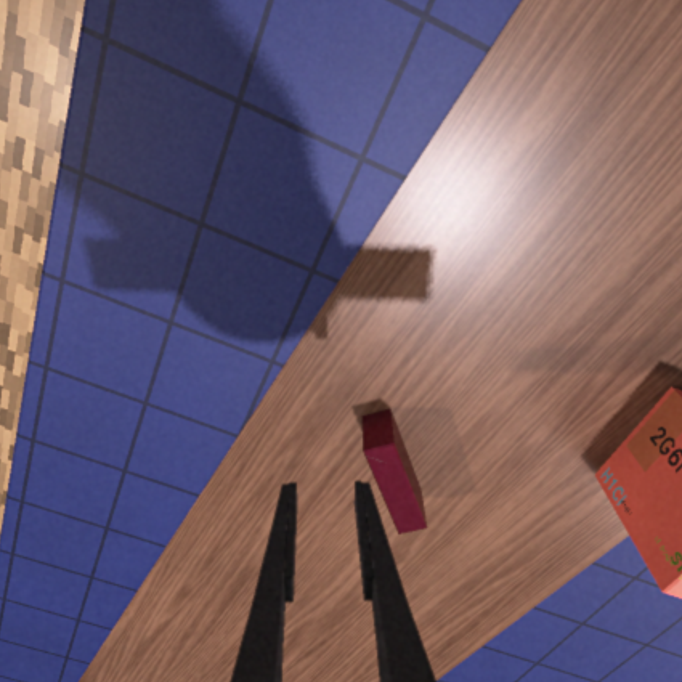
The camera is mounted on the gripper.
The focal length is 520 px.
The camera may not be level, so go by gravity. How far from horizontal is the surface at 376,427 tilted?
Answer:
around 90 deg
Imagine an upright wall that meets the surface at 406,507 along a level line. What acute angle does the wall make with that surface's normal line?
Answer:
around 1 deg
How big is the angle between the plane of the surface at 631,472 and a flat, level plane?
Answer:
around 90 deg
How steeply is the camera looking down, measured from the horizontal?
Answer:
around 62 deg
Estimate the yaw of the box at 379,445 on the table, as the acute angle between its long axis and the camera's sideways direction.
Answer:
around 70 deg
